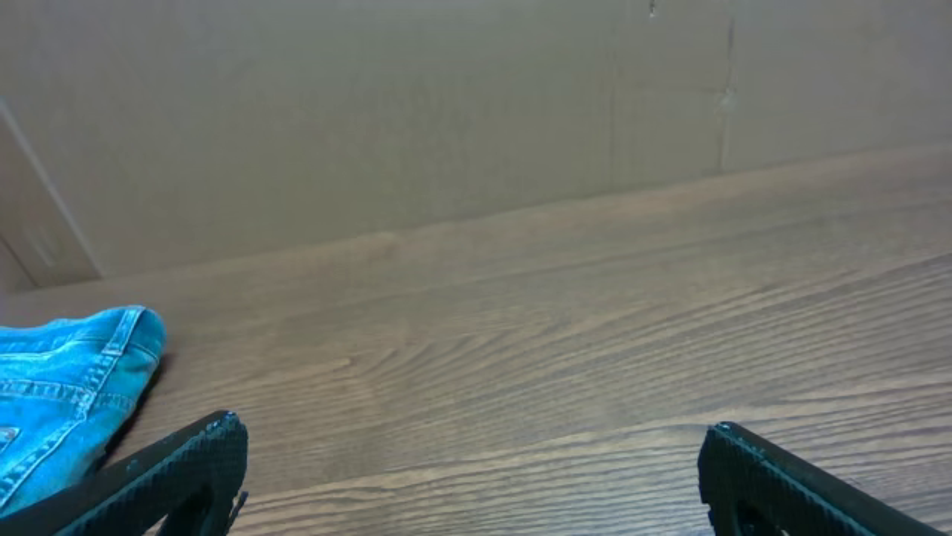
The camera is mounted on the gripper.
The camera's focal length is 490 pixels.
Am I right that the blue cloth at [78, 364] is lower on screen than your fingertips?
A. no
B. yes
A. no
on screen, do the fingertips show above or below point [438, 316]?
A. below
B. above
A. below
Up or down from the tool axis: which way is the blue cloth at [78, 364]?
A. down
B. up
A. down
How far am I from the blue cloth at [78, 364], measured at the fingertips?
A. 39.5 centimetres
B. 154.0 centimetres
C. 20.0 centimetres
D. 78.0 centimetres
A. 39.5 centimetres
